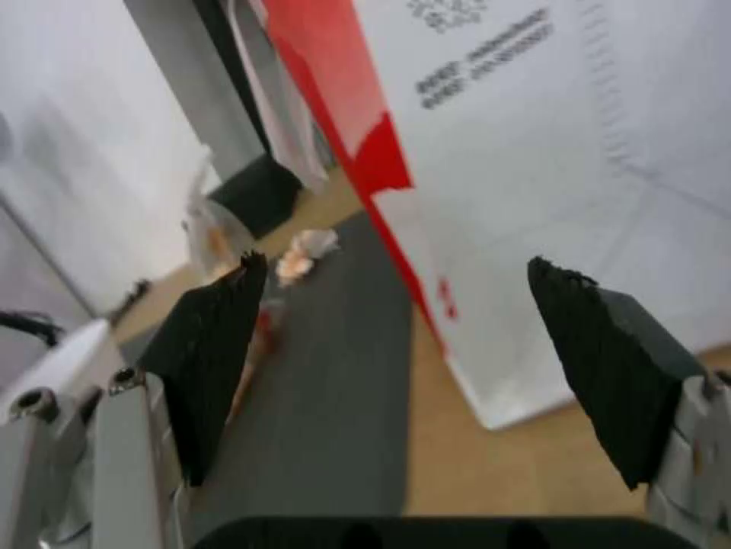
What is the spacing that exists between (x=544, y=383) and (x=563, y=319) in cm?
11.4

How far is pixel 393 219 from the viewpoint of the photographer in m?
0.21

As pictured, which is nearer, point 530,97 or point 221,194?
point 530,97

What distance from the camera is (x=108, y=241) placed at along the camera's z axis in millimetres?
983

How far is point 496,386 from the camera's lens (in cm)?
22.4

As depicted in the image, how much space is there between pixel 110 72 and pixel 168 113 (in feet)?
0.43

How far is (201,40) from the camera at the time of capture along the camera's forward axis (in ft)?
3.10

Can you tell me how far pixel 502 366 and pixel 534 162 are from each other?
3.59 inches

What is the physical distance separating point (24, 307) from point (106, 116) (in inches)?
20.85

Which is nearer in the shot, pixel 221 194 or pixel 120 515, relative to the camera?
pixel 120 515

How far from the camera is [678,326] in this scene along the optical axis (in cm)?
18.7

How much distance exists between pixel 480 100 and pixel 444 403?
0.560 feet

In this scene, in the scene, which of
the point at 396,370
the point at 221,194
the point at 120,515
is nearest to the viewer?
the point at 120,515

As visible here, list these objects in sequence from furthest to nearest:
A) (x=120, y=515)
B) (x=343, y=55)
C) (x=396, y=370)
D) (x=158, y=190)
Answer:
(x=158, y=190) → (x=396, y=370) → (x=343, y=55) → (x=120, y=515)

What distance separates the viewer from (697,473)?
2.93 inches

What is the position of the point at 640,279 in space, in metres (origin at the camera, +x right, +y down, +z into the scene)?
(0.134, 0.001, 0.181)

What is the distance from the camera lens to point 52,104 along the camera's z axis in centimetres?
84.2

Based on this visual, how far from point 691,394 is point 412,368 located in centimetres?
24.9

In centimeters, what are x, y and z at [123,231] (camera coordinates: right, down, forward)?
(-63.9, -8.7, 96.6)

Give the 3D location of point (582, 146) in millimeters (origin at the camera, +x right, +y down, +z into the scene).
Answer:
(97, -44, 166)

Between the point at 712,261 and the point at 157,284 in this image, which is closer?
the point at 712,261

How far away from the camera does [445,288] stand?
0.691ft

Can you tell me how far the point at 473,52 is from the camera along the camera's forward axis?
0.16 m
